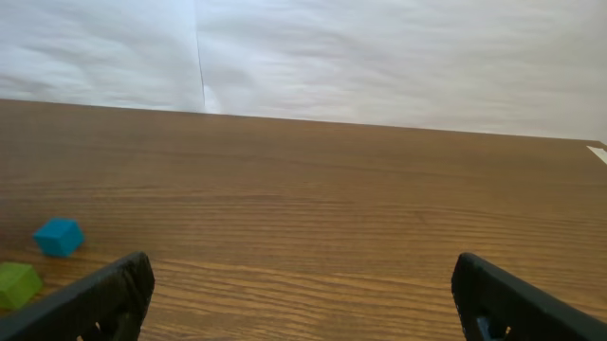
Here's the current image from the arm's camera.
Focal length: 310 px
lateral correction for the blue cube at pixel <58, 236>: Left.
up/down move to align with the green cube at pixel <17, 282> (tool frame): Down by 5.0 inches.
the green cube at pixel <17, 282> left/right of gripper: Left.
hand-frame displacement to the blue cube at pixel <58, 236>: Left by 9.6 inches, down by 4.9 inches and forward by 6.3 inches.
